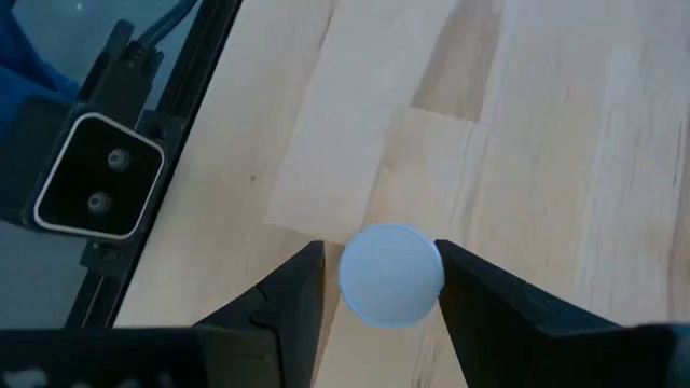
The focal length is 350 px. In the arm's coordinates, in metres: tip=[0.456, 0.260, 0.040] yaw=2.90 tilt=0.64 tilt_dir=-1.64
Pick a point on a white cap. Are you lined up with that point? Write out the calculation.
White cap: pixel (390, 273)
Spot straight below the gripper: (385, 253)
Offset right in the picture ≈ 0.002 m
Offset up in the picture ≈ -0.007 m
Picture right, in the arm's axes = (cos(yaw), sin(yaw)) = (cos(2.90), sin(2.90)) = (-0.971, 0.239)
Picture up, in the arm's axes = (-sin(yaw), cos(yaw)) = (-0.239, -0.971)
Move = offset right × picture right + offset up × picture up = 0.002 × (-0.971, 0.239) + (-0.007) × (-0.239, -0.971) = (0.000, 0.007) m
New position = tip + move = (0.456, 0.260) + (0.000, 0.007) = (0.456, 0.267) m
Distance to move = √(0.000² + 0.007²) = 0.007 m
Lined up (within 0.02 m)? 0.007 < 0.02, so yes
